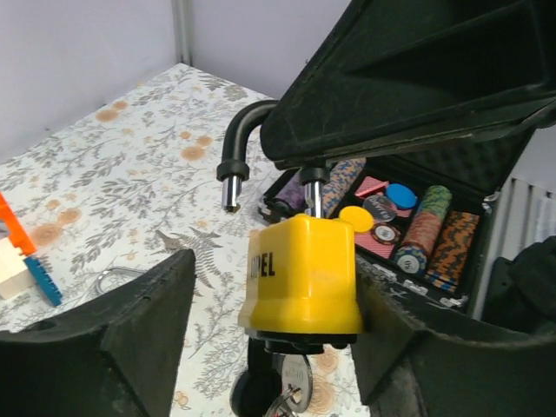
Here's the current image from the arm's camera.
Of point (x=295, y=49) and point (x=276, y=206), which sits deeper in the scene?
point (x=295, y=49)
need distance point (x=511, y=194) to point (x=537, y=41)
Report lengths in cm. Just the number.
66.4
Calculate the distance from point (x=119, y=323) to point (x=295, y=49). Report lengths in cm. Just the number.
75.7
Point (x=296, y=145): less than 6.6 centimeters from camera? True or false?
False
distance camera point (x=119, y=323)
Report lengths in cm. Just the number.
7.8
